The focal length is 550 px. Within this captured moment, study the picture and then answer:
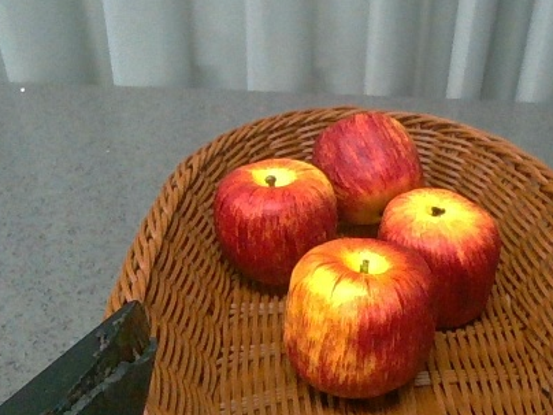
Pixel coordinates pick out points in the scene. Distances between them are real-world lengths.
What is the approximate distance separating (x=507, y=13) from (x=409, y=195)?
420mm

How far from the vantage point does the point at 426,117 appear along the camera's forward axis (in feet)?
1.318

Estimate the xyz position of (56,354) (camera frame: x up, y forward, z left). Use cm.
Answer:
(-7.9, 30.5, 11.8)

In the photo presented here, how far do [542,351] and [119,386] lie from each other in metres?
0.248

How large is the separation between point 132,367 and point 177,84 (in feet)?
2.066

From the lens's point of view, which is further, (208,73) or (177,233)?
(208,73)

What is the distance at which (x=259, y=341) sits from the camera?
291 millimetres

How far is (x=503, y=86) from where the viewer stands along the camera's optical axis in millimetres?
651

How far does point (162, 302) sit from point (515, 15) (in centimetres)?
54.9

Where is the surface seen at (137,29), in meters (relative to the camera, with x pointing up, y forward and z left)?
(0.206, 0.640, 0.160)

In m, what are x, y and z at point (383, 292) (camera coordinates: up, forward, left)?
(-0.036, 0.228, -0.045)

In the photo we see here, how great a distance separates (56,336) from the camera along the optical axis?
31.6cm

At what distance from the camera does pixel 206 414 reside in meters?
0.244

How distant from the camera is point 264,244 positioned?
0.294 m

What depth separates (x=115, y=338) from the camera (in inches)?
3.39

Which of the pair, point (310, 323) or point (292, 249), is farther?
point (292, 249)

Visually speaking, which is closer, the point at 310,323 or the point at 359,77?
the point at 310,323

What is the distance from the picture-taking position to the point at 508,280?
1.050ft

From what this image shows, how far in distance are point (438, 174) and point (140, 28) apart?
413mm

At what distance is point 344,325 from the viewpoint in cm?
22.6

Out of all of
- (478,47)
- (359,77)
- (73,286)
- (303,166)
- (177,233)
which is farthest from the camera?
(359,77)

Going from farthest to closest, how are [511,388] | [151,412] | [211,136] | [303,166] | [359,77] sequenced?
[359,77]
[211,136]
[303,166]
[511,388]
[151,412]

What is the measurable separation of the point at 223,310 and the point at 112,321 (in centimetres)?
22.0
